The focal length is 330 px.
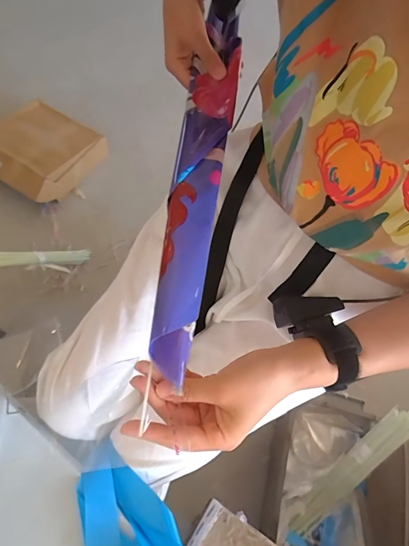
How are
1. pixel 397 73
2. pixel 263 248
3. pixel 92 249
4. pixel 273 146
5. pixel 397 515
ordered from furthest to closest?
pixel 92 249 > pixel 397 515 > pixel 263 248 > pixel 273 146 > pixel 397 73

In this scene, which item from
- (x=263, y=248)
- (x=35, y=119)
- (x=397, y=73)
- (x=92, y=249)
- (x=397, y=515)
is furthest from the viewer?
(x=35, y=119)

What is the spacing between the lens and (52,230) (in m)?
1.078

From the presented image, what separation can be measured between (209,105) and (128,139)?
0.862 metres

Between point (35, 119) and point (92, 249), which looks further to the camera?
point (35, 119)

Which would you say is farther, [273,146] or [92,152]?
[92,152]

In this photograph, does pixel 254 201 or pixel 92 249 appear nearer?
pixel 254 201

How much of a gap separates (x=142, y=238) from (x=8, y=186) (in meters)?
0.926

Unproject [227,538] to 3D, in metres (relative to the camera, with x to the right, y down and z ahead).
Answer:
(0.032, 0.387, 0.500)

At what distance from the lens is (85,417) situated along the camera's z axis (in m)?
0.441

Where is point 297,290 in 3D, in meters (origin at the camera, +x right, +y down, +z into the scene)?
(0.105, 0.020, 0.378)

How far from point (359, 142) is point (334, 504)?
2.665 feet

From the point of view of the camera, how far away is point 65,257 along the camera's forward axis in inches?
37.76

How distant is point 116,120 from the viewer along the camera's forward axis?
1.719m

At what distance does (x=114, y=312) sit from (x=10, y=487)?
24.8 centimetres

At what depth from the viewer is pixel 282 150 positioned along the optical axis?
293 mm

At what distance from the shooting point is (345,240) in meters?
0.317

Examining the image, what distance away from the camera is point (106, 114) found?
1.670 m

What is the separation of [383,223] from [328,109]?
103 mm

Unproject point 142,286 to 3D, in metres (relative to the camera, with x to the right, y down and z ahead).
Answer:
(-0.081, 0.017, 0.437)

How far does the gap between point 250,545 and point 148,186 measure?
3.022 feet

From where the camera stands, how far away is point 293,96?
25.9 centimetres

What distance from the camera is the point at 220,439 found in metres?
0.275
